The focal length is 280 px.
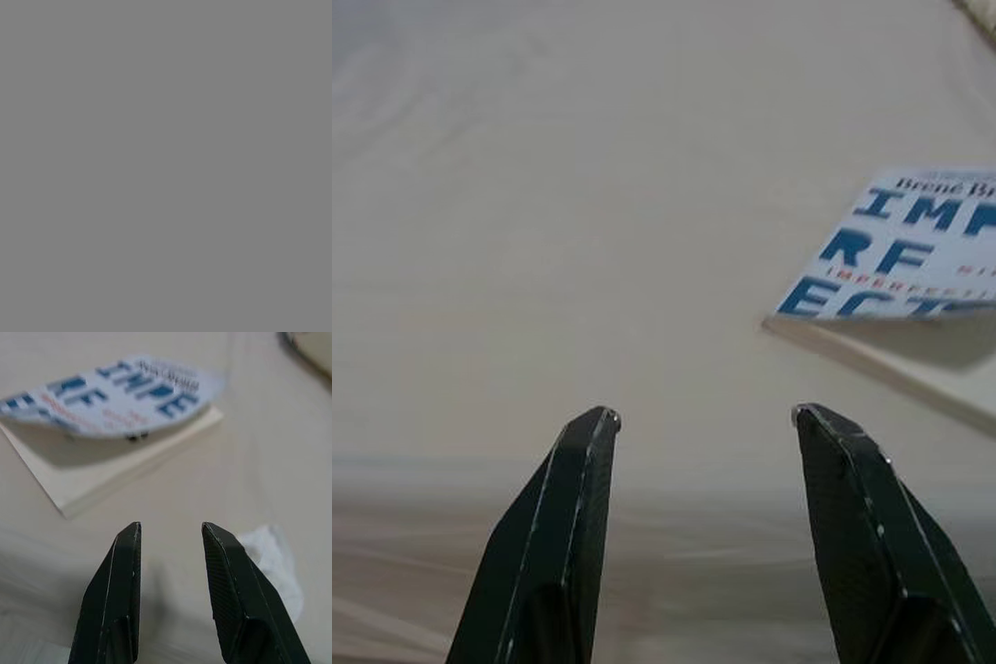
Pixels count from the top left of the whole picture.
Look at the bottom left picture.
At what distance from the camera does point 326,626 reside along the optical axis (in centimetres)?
22.7

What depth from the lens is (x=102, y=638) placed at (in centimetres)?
6.2

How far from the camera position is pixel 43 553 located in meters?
0.22

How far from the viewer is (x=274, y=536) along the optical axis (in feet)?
0.85

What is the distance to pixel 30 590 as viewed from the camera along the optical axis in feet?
0.78

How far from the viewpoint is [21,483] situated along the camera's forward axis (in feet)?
0.79

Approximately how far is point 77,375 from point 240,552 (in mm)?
303

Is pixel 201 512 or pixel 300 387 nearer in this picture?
pixel 201 512

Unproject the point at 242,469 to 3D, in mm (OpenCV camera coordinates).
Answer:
(79, -29, 295)

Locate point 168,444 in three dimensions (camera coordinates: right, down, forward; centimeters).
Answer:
(0.2, -5.1, 27.1)

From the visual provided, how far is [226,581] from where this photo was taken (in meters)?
0.08

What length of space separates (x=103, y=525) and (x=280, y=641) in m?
0.19

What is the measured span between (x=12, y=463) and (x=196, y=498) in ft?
0.56

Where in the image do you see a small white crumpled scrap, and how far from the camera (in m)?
[270, 557], 0.246 m

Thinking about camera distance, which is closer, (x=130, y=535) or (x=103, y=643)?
(x=103, y=643)

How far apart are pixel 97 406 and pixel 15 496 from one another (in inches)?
4.53

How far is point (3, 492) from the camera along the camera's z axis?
0.765 feet
